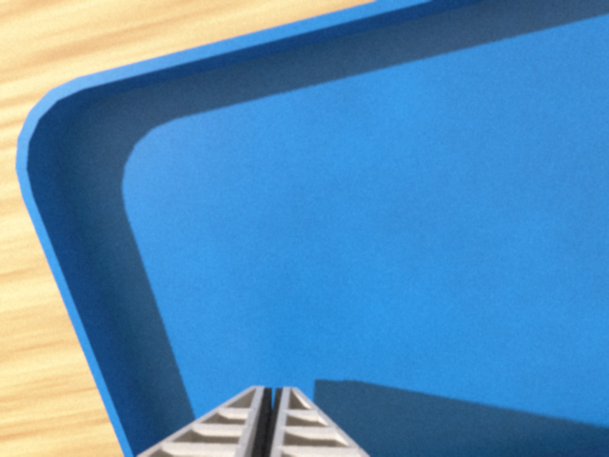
Prompt: Could you estimate how far point [401, 407] is from the camera in inches?
Response: 4.7

Prompt: Tell which is farther away: point [105, 427] or the tray at pixel [345, 226].
Response: point [105, 427]

Prompt: At what distance from the camera does point [211, 147] appear in inches?
Response: 4.0

Prompt: what depth is point [281, 226] at
Report lengths in inches.
Response: 4.2

